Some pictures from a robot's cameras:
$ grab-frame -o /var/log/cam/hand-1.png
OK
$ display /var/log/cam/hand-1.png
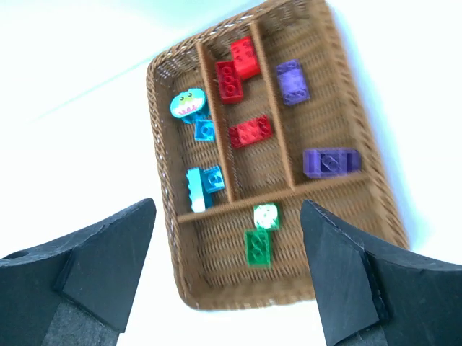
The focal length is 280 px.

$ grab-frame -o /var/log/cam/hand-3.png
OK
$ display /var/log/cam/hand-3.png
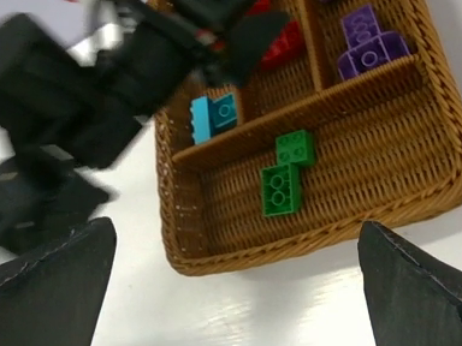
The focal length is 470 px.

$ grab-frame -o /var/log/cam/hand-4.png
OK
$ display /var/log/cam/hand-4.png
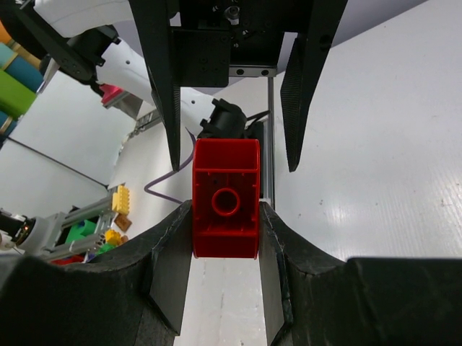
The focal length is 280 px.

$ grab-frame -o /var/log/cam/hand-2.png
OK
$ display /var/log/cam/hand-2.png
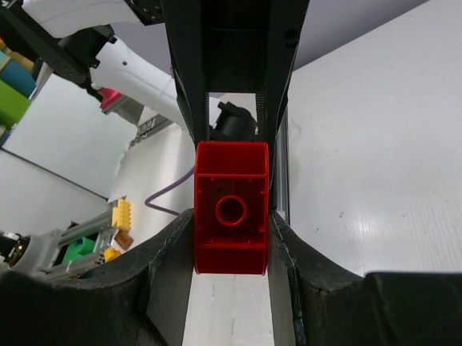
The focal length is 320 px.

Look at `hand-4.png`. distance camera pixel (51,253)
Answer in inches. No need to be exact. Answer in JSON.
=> {"result_in": 35}
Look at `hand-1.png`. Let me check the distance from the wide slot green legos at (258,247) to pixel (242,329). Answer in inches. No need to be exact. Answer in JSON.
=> {"result_in": 5}
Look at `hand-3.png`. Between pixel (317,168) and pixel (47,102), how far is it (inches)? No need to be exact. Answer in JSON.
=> {"result_in": 10}
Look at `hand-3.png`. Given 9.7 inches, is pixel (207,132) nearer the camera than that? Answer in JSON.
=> {"result": false}
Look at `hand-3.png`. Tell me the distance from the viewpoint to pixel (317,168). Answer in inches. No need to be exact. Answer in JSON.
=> {"result_in": 18}
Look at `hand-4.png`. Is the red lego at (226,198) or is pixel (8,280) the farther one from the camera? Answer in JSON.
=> {"result": "red lego at (226,198)"}
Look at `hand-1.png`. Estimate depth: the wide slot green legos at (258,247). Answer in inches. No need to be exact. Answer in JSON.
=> {"result_in": 15}
